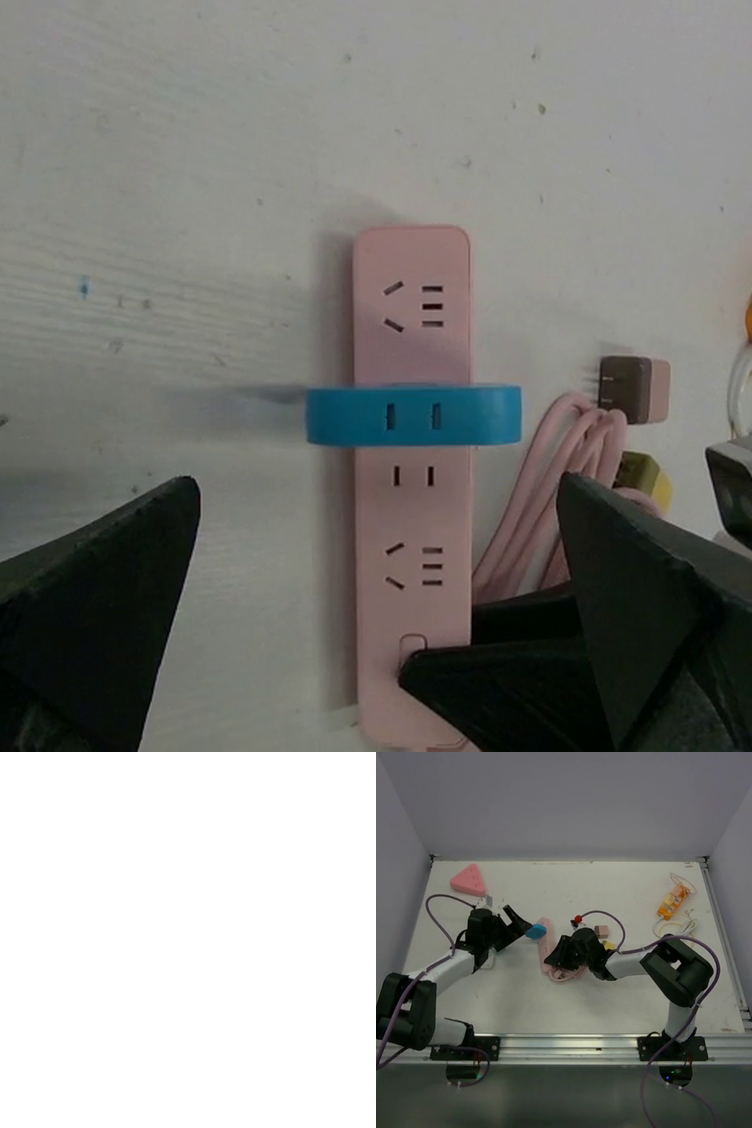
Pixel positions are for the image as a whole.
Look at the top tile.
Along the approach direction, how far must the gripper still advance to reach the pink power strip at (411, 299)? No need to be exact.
About 9 cm
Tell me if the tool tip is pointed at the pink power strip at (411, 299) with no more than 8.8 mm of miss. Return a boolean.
False
